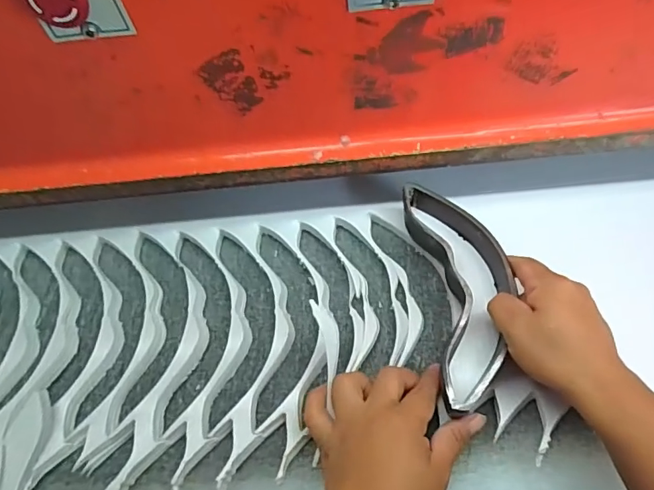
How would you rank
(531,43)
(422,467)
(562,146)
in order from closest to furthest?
(422,467) → (531,43) → (562,146)

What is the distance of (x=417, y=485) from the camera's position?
1.017 ft

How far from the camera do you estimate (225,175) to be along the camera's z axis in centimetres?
44.5

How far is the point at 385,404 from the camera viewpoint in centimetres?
33.8

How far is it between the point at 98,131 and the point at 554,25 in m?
0.38

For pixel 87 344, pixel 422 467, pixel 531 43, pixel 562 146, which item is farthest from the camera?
pixel 87 344

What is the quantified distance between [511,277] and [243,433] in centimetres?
25.2

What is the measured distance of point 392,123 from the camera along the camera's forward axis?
1.374 ft

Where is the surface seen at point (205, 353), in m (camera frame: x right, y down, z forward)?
(-0.109, 0.098, 0.434)

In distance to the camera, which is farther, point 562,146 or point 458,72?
point 562,146

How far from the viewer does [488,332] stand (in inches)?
15.38

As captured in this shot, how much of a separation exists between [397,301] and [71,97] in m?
0.32

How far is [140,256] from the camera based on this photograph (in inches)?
19.55

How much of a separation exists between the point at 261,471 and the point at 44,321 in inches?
10.44

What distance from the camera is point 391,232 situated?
483mm

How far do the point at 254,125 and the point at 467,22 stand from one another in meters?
0.19

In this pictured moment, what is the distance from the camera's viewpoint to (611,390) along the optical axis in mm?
298

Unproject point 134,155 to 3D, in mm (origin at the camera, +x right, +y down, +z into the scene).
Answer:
(-171, -79, 432)

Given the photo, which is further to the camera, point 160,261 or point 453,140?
point 160,261

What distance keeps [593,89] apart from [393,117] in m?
0.17

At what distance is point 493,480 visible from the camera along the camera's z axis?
35.7 cm

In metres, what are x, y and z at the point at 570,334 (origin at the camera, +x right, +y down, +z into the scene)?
(0.168, 0.062, 0.317)

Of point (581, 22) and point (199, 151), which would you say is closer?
point (581, 22)
